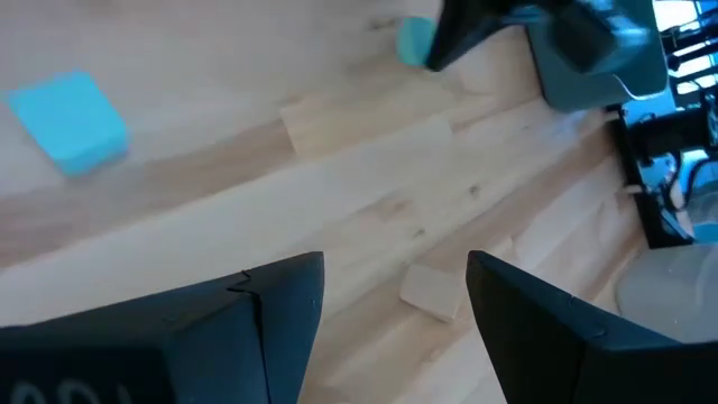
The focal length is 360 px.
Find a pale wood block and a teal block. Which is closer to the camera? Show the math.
Pale wood block: at (430, 292), depth ≈ 26.1 cm
Teal block: at (65, 112), depth ≈ 14.2 cm
Depths: 14.2 < 26.1
Closer: teal block
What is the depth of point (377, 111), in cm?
27.0
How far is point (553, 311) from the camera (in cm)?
6.7
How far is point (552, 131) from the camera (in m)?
0.407
